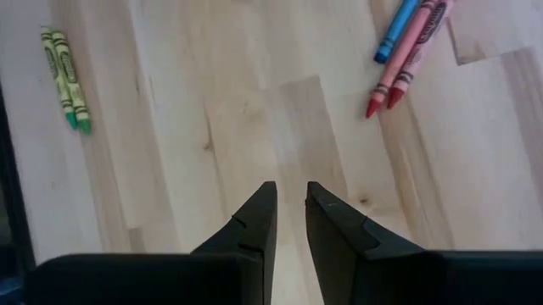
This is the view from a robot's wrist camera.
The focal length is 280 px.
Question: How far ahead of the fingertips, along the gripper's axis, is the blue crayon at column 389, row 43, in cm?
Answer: 9.7

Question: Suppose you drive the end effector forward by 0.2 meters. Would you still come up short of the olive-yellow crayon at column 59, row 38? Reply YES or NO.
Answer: NO.

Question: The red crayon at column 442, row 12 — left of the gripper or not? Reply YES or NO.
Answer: NO.

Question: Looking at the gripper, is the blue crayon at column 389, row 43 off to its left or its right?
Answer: right

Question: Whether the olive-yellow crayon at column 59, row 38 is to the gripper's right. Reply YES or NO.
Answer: NO.

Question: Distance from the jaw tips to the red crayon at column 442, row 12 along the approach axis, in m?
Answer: 0.098

